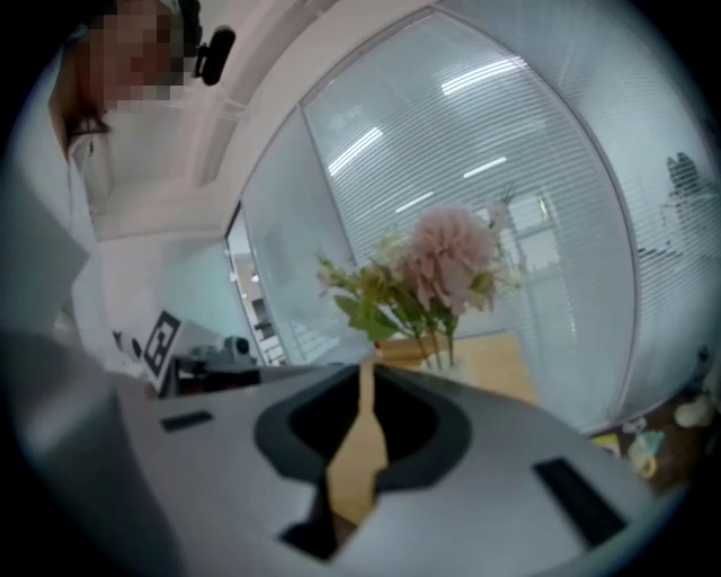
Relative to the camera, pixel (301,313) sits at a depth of 111.8 centimetres.
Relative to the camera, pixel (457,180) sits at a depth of 49.2 centimetres.
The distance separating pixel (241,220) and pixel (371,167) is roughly 192.2 centimetres.
